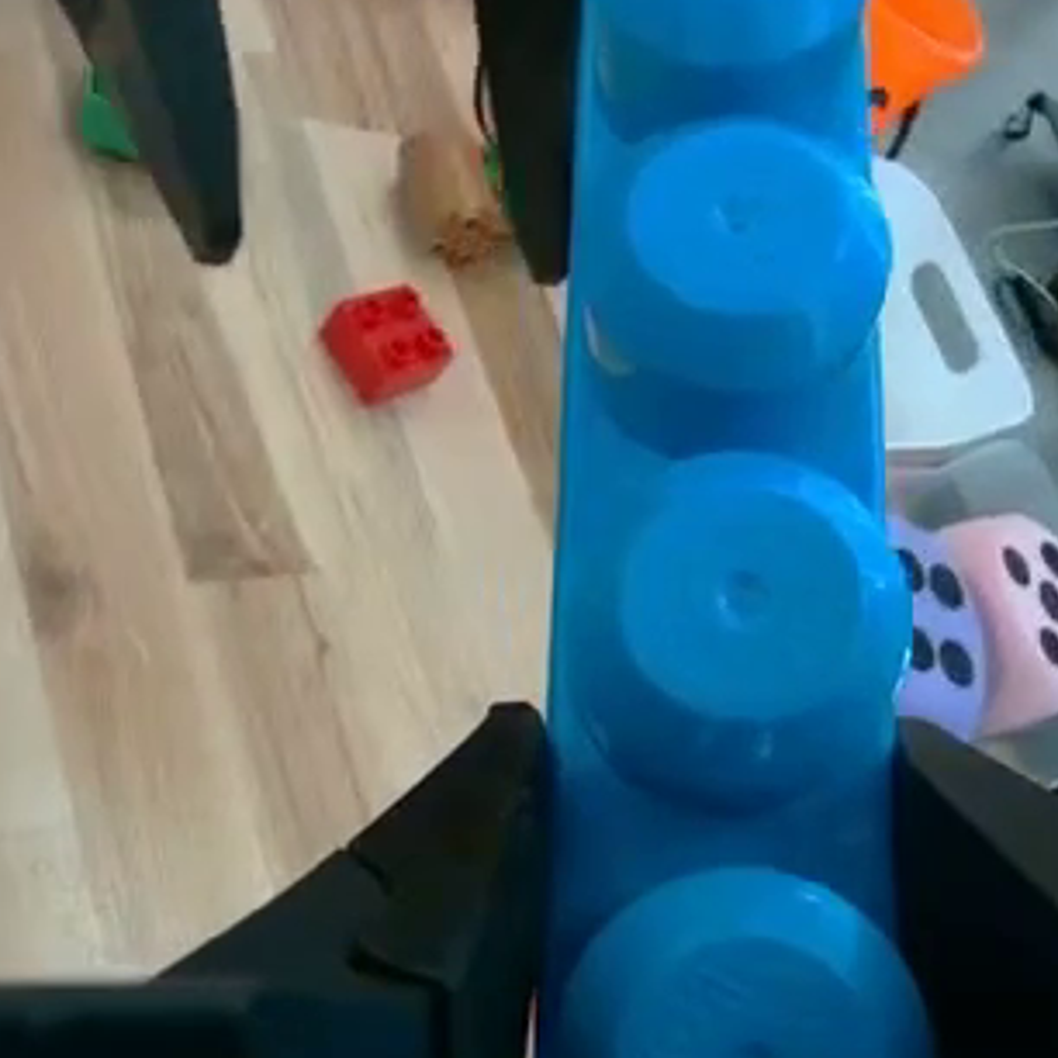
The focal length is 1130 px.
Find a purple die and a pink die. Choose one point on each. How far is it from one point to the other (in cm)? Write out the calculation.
Purple die: pixel (942, 686), depth ≈ 36.6 cm
Pink die: pixel (1049, 655), depth ≈ 42.4 cm
Difference across the image ≈ 5.8 cm
Depth difference = 42.4 - 36.6 = 5.8 cm
Distance = √(difference across the image² + depth difference²) = √(5.8² + 5.8²) = 8.2 cm
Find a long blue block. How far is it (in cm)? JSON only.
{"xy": [734, 1042], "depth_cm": 7.4}
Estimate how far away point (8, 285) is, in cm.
32.8
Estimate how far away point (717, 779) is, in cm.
8.4
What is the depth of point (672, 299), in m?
0.093
